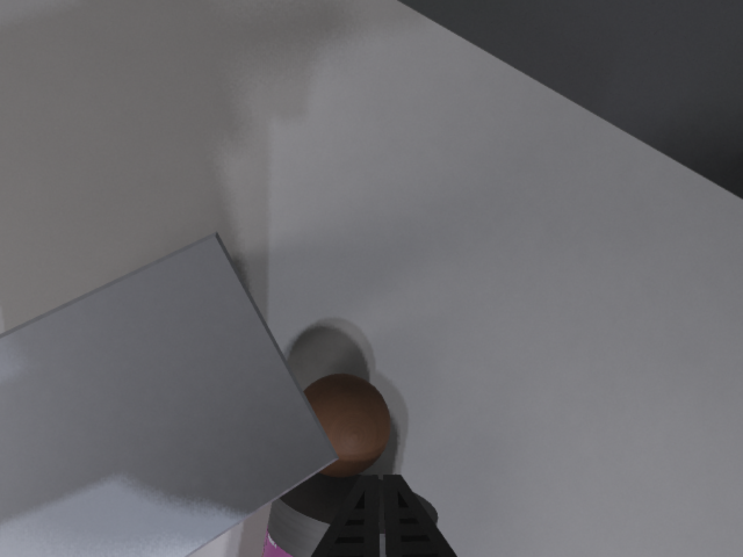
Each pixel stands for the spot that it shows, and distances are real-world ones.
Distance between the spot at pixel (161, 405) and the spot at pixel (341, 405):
11 cm
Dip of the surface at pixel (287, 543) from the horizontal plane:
61°
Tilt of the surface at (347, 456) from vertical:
67°
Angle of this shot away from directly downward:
18°
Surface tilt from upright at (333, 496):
0°
